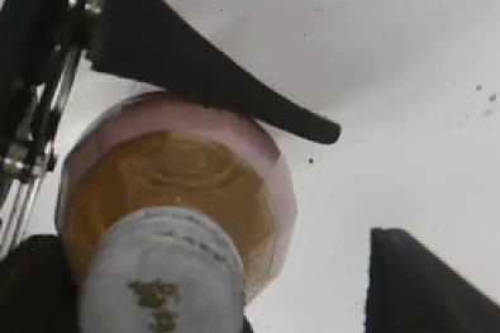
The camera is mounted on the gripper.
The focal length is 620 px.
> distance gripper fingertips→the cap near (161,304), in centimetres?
2.9
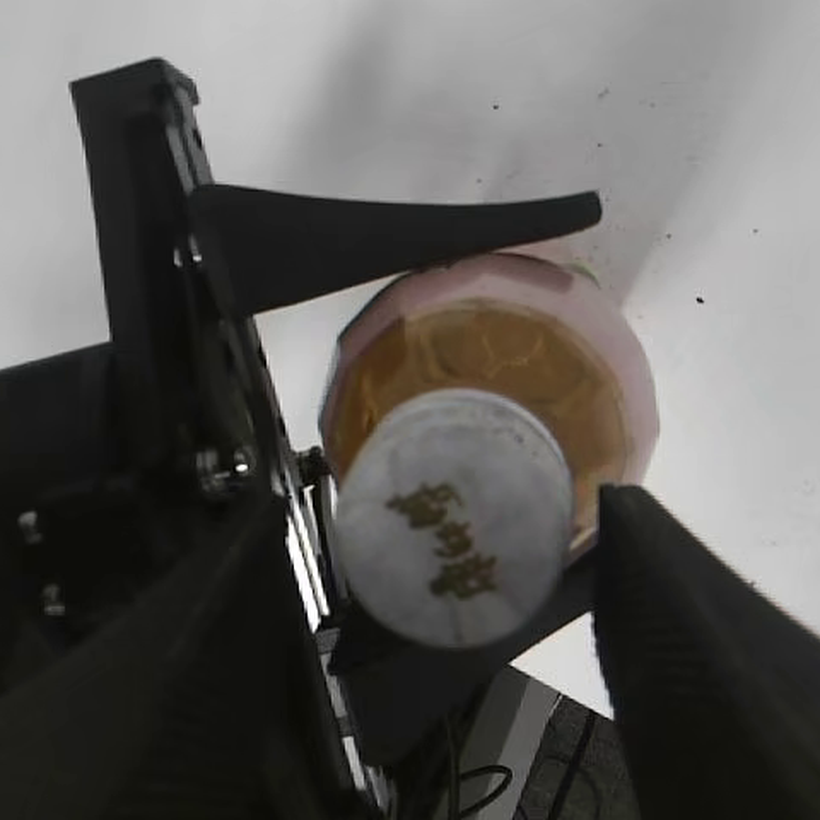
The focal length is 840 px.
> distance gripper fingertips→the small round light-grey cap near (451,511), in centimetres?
3.6
